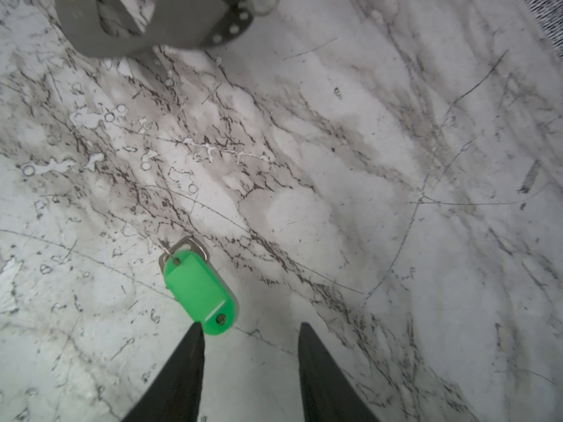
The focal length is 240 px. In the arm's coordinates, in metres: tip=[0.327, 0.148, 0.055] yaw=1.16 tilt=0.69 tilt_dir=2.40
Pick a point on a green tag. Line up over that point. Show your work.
Green tag: pixel (198, 288)
Going straight down, the gripper lands at: (231, 312)
Gap right in the image ≈ -0.018 m
Gap up in the image ≈ 0.013 m
Image right, in the arm's axes = (cos(yaw), sin(yaw)) = (cos(1.16), sin(1.16)) = (0.399, 0.917)
Image up, in the arm's axes = (-sin(yaw), cos(yaw)) = (-0.917, 0.399)
Move = gap right × image right + gap up × image up = -0.018 × (0.399, 0.917) + 0.013 × (-0.917, 0.399) = (-0.019, -0.011) m
Target = tip + move = (0.327, 0.148) + (-0.019, -0.011) = (0.308, 0.137) m
Distance to move = √((-0.019)² + (-0.011)²) = 0.022 m
Lined up to begin with (within 0.02 m)? 0.022 ≥ 0.02, so no
